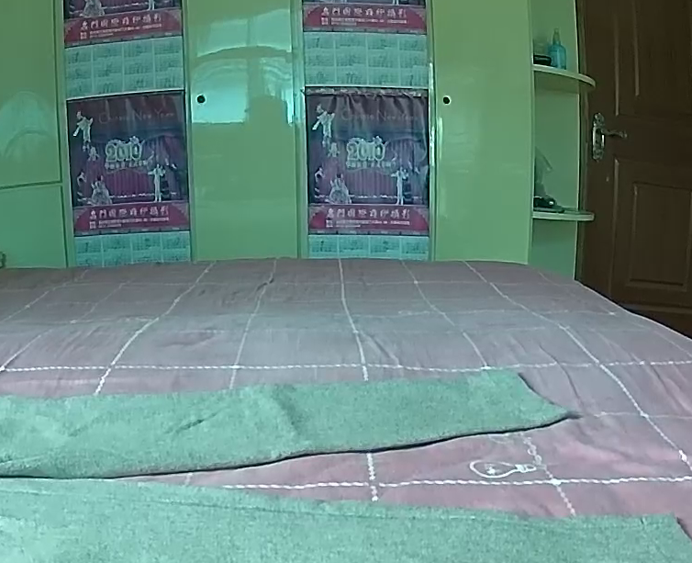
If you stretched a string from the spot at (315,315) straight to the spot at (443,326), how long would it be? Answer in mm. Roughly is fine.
201
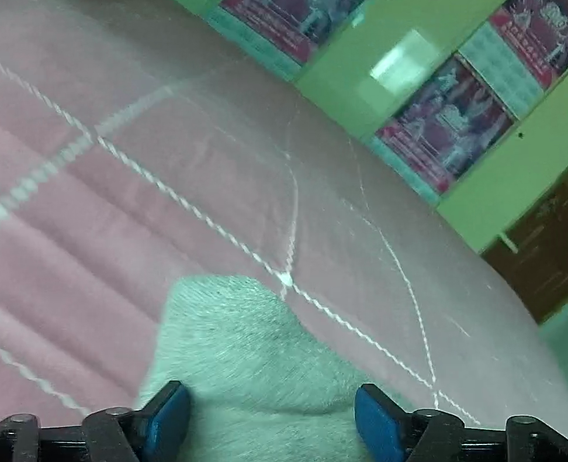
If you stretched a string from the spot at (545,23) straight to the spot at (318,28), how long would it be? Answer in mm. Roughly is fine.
926
